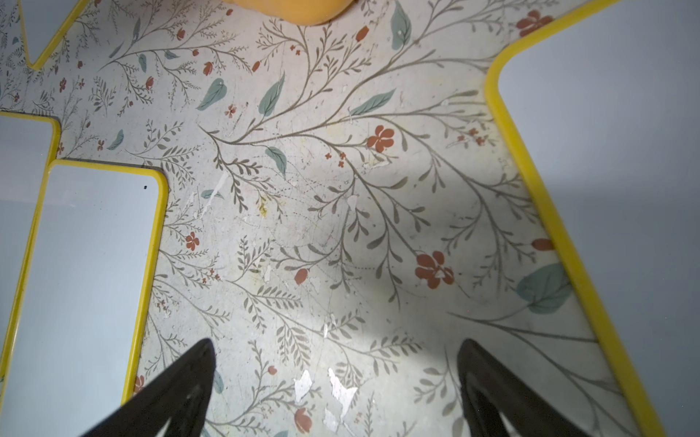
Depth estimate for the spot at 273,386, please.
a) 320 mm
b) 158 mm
b
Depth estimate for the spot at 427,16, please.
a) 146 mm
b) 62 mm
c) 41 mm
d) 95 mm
a
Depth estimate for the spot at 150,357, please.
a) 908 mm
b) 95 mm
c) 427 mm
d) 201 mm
d
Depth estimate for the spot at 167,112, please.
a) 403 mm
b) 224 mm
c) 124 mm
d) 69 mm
b
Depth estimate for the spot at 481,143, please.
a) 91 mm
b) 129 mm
b
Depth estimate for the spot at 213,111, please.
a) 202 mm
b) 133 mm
a
